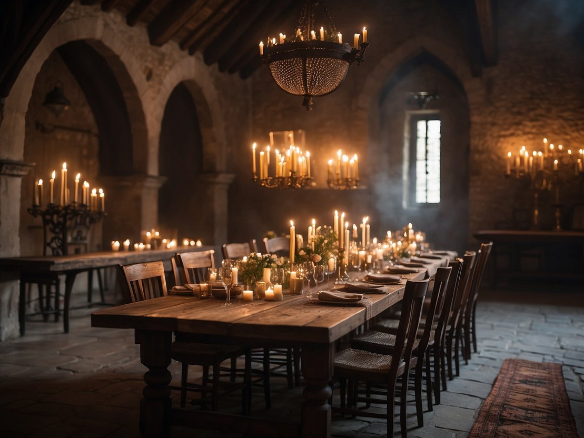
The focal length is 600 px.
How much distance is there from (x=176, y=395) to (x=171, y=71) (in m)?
5.60

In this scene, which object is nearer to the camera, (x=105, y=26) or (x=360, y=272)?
(x=360, y=272)

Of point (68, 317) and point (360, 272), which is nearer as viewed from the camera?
point (360, 272)

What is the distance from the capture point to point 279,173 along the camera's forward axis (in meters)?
5.35

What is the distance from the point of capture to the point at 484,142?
9772mm

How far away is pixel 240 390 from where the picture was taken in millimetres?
4099

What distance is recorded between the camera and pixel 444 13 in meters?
9.84

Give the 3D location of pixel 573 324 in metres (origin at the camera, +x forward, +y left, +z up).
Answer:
(6.57, -3.05, -1.15)

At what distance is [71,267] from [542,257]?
6.87m

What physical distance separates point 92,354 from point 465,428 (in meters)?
3.14

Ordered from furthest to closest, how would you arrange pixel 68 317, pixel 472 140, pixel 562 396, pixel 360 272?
1. pixel 472 140
2. pixel 68 317
3. pixel 360 272
4. pixel 562 396

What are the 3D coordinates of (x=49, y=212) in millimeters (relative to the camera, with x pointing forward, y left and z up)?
(6435, 2594, 65)

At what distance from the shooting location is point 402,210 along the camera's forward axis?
11.0m

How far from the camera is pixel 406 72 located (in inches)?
434

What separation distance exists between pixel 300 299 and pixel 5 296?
3.66 m

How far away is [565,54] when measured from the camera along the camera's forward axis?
30.7 feet

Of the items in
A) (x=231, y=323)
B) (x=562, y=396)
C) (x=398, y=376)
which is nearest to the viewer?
(x=231, y=323)

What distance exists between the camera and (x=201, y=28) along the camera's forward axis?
8484 mm

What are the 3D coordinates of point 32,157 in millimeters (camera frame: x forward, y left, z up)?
(7859, 3389, 801)

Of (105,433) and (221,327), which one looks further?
(105,433)

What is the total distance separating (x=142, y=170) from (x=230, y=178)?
7.74 ft

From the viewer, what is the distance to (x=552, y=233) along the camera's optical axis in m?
8.71

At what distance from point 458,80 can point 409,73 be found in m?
0.91
